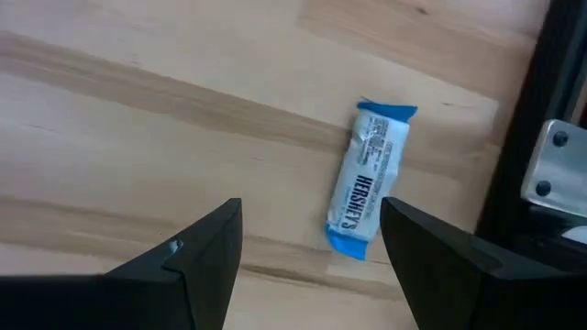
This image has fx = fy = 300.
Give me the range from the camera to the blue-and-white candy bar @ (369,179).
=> Approximately 16.5 centimetres.
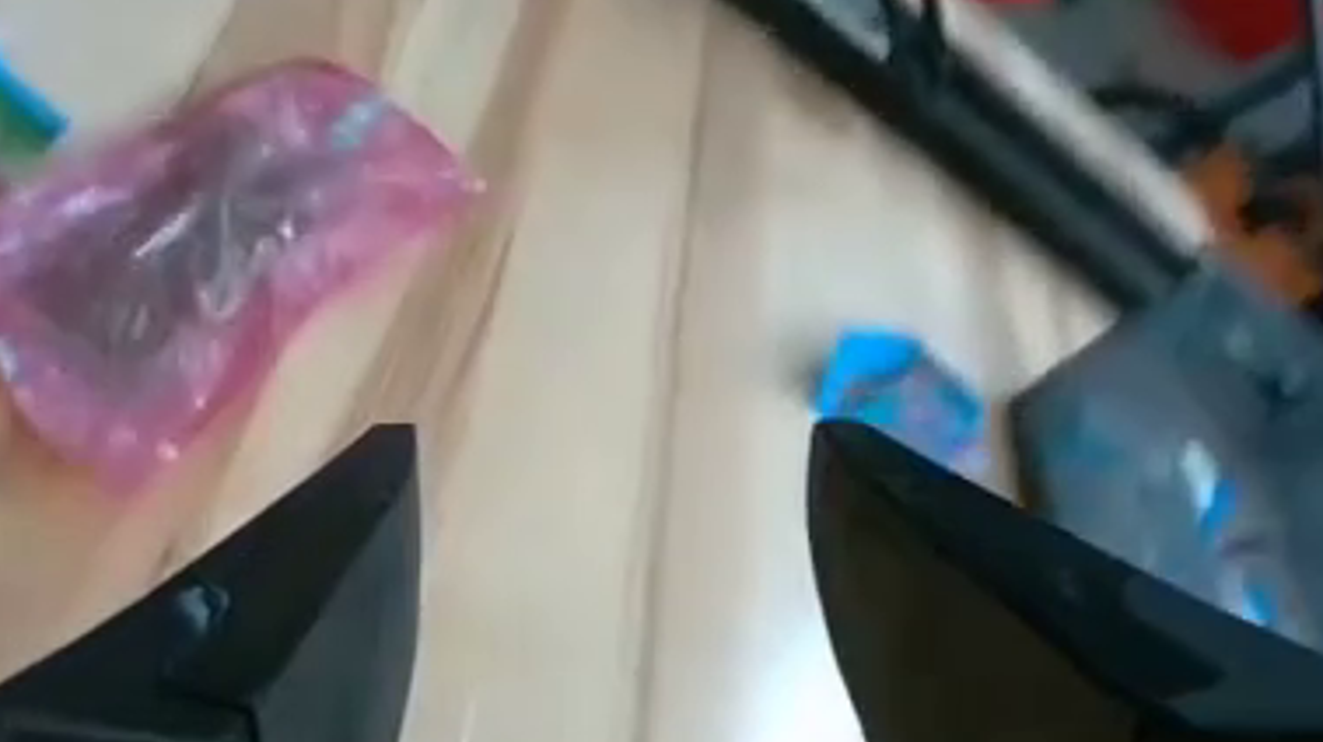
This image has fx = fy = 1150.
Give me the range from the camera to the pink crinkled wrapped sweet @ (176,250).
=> Approximately 22.6 centimetres.
